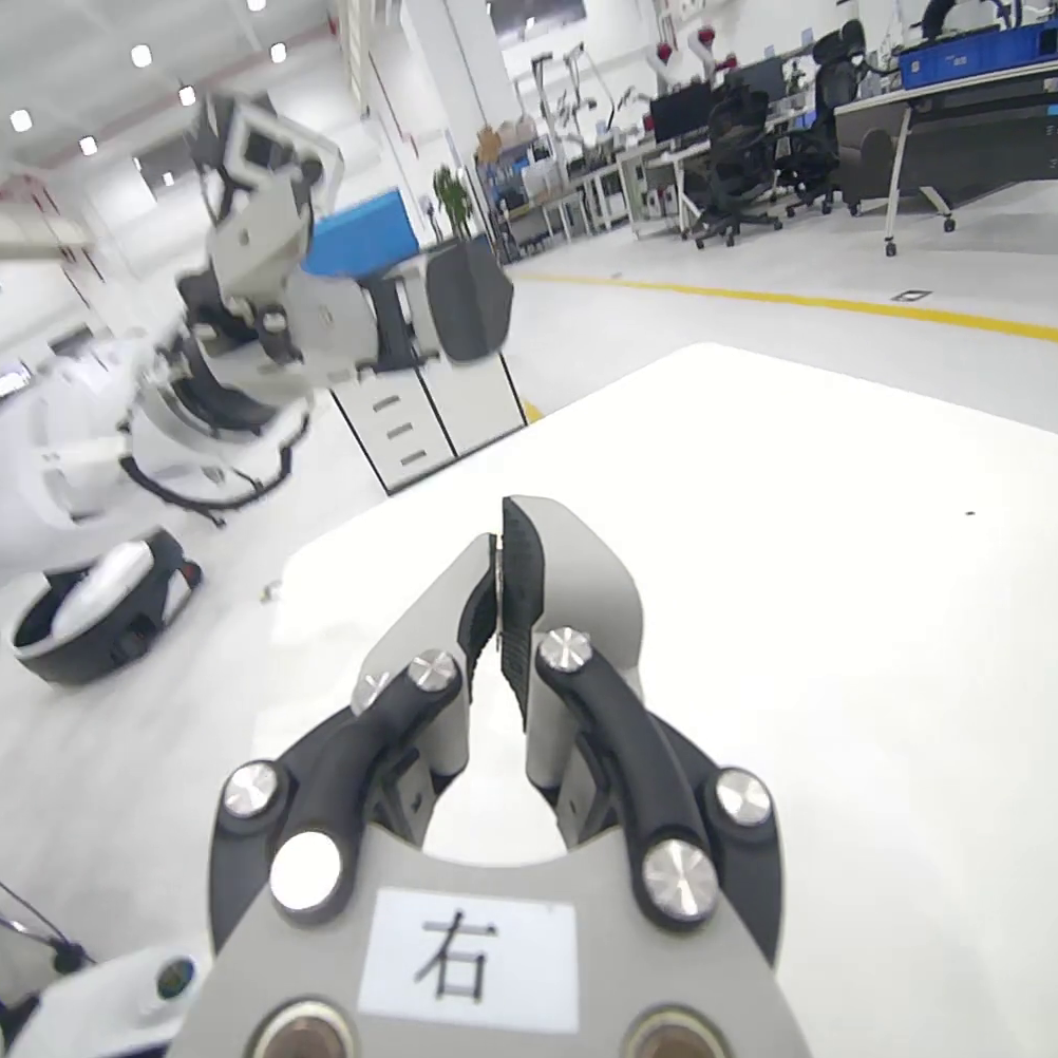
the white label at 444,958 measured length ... 2.3 centimetres.
